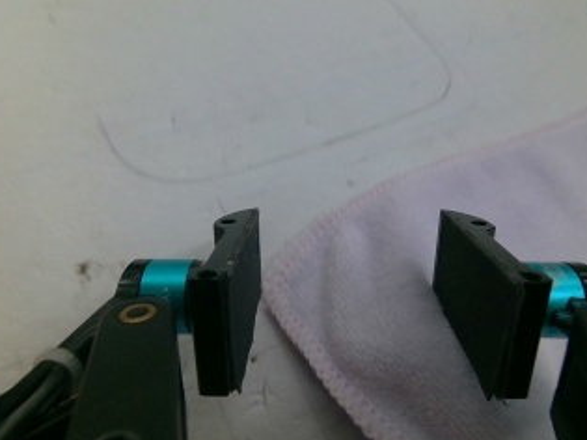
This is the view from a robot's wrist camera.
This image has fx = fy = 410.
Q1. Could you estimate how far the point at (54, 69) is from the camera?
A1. About 15 cm

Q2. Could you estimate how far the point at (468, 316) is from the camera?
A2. About 8 cm

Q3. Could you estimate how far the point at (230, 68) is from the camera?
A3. About 16 cm

